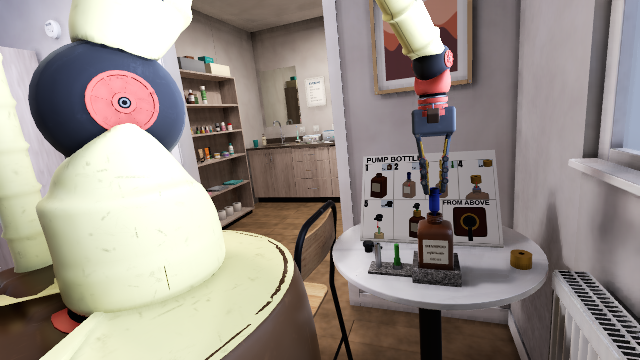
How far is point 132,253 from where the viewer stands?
0.846ft

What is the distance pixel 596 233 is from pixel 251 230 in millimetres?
2977

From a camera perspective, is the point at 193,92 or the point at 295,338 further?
the point at 193,92

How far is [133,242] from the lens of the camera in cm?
25.7

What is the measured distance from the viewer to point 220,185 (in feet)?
11.967

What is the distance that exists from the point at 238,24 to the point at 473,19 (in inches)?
137.18

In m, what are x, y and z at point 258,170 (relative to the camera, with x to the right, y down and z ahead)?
(-0.872, -0.135, 4.208)

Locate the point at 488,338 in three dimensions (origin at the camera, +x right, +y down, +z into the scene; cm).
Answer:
(82.7, 77.8, 145.8)

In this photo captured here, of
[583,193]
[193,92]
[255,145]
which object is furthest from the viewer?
[255,145]

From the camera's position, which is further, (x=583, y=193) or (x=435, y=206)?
(x=583, y=193)

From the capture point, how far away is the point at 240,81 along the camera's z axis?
13.461ft

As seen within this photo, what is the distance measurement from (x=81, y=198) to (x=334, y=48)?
1.459 metres

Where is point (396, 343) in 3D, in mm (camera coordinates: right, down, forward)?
(383, 819, 1487)

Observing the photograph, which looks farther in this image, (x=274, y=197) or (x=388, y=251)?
(x=274, y=197)

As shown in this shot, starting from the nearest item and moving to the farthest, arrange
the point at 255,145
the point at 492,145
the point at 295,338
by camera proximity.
the point at 295,338
the point at 492,145
the point at 255,145

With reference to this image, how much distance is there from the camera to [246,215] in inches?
150.20

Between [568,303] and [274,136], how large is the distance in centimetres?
427.7

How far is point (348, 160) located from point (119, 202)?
141.8 centimetres

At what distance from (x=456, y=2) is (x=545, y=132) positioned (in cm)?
69.7

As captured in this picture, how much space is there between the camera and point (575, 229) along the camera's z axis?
2.657 ft

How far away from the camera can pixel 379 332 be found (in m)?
1.573

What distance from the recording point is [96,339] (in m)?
0.234

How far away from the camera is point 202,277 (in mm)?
302
